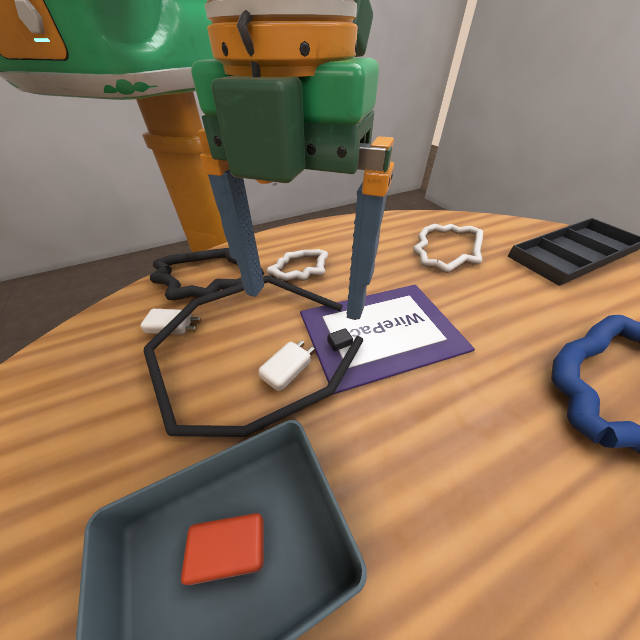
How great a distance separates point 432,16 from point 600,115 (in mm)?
1187

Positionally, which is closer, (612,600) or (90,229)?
(612,600)

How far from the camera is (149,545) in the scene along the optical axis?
19.9 cm

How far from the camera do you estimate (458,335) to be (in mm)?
335

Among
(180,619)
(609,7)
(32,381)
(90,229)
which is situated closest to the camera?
(180,619)

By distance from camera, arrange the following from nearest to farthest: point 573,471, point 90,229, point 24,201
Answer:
point 573,471, point 24,201, point 90,229

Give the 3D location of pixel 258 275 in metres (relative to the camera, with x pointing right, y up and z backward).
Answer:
(-0.052, 0.038, -0.232)

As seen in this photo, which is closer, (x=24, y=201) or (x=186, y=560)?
(x=186, y=560)

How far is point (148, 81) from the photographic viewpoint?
39.3cm

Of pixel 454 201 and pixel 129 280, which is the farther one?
pixel 454 201

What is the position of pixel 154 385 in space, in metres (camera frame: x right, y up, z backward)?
(-0.166, -0.066, -0.274)

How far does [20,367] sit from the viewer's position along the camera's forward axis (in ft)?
1.019

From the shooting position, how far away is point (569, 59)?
132.5cm

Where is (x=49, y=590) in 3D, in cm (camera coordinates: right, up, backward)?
(-18.3, -18.3, -18.5)

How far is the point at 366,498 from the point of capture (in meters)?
0.221

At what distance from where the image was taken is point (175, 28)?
40.5 cm

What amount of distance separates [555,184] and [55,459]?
220.9cm

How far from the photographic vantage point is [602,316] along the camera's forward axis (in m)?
0.364

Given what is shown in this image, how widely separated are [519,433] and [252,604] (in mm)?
257

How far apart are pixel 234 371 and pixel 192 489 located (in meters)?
0.117

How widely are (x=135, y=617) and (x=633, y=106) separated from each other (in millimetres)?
2133

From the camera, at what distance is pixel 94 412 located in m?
0.273

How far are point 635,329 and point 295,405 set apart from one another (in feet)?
1.321
